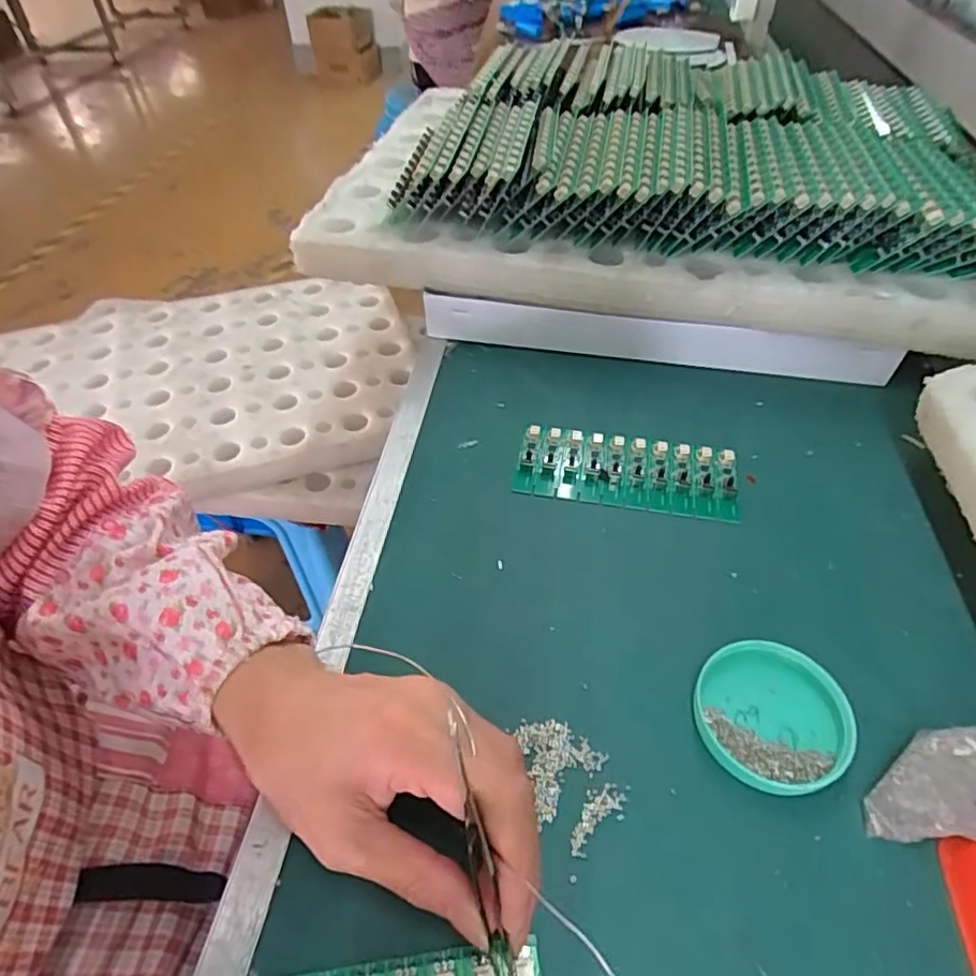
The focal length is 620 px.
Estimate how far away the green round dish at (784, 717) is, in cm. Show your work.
Opposite edges: (693, 717), (856, 718)
True span ~ 7.5 cm
Span in the image = sqrt((856 - 693)**2 + (718 - 717)**2) = 163 px
Distance = focal length * true span / span in the image = 620 * 7.5 / 163 = 28.5 cm
